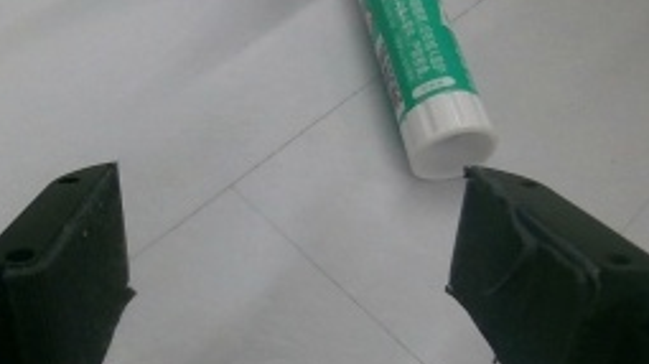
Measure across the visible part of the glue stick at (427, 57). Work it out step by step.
Real size ~ 2.5 cm
Edges: (380, 73), (460, 47)
Size in the image = sqrt((460 - 380)**2 + (73 - 47)**2) = 84 px
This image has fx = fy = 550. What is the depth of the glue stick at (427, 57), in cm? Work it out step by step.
Distance = focal length * real size / size in the image = 550 * 2.5 / 84 = 16.4 cm
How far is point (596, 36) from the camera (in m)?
0.206
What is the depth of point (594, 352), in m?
0.080
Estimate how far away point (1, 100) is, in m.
0.186
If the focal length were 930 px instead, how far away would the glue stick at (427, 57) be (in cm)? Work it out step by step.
Distance = focal length * real size / size in the image = 930 * 2.5 / 84 = 27.7 cm
